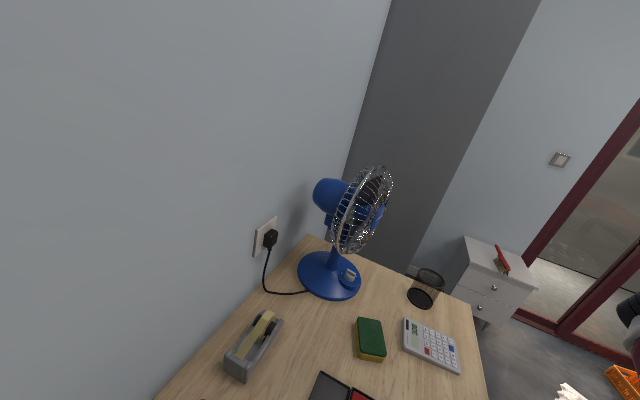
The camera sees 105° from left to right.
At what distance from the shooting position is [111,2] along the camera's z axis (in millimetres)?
199

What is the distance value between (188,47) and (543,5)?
2052mm

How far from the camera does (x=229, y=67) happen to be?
333 millimetres

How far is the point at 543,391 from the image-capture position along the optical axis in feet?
5.173

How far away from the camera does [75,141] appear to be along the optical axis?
0.210m

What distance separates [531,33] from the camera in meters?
1.475

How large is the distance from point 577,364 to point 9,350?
289.9 centimetres

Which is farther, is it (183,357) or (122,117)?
(183,357)

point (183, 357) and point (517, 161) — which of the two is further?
point (517, 161)

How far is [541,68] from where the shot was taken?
4.953ft

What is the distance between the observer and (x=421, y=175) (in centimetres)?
106.1

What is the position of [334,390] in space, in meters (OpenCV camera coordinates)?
(0.030, 0.392, 0.513)

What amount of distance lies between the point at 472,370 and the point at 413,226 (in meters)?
0.611

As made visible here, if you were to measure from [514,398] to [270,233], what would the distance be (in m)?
1.921

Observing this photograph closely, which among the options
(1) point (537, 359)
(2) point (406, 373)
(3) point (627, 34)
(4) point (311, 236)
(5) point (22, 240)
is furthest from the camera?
(1) point (537, 359)

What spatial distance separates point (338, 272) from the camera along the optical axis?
77.6 centimetres

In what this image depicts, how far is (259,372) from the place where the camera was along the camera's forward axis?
51.4 centimetres

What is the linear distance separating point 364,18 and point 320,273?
763mm

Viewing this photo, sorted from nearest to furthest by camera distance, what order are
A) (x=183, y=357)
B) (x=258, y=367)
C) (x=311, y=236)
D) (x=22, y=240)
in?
(x=22, y=240) → (x=183, y=357) → (x=258, y=367) → (x=311, y=236)

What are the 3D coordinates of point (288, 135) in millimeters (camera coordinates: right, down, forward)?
(-70, -144, 555)

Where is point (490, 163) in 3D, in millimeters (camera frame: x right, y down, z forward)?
(1219, -261, 1779)

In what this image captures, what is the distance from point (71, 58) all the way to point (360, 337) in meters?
0.666

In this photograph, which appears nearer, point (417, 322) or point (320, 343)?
point (320, 343)
